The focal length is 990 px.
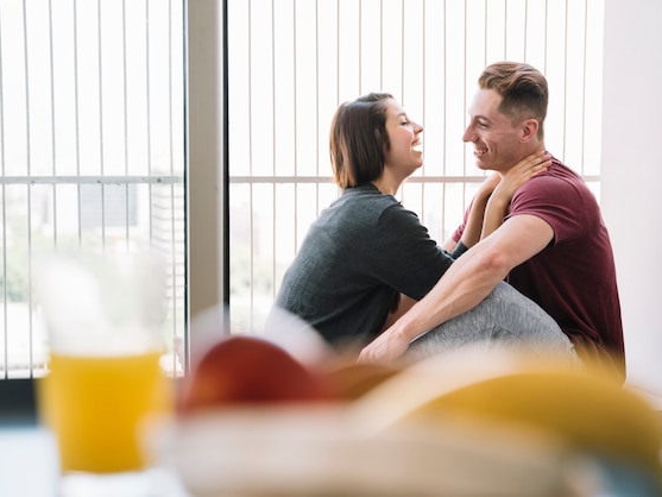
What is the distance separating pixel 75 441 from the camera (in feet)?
1.83

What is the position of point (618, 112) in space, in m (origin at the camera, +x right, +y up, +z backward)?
(0.93, 0.44, -3.16)

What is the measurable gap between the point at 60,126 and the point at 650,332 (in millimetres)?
2025

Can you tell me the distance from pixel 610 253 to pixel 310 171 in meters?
1.79

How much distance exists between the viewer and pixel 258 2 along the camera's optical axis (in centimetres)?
381

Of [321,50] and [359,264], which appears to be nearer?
[359,264]

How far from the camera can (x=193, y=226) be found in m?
2.63

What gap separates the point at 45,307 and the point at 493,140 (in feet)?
6.59

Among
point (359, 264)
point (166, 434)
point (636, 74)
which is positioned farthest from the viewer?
point (636, 74)

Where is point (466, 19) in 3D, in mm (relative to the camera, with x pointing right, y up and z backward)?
(547, 923, -3973)

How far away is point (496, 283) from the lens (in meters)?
2.14

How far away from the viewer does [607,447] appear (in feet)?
1.12

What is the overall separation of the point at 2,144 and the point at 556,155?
220 centimetres

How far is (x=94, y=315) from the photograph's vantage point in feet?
1.78

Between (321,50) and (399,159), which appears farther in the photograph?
(321,50)

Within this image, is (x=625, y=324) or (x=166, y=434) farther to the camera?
(x=625, y=324)

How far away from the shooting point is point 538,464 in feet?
0.79

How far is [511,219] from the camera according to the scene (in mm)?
2184

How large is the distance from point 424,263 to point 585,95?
86.6 inches

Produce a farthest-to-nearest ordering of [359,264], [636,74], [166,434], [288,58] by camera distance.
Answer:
[288,58]
[636,74]
[359,264]
[166,434]

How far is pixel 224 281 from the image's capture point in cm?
267

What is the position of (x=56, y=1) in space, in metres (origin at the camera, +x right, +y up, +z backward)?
(-0.91, 0.82, -3.28)

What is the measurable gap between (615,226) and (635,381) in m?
0.50
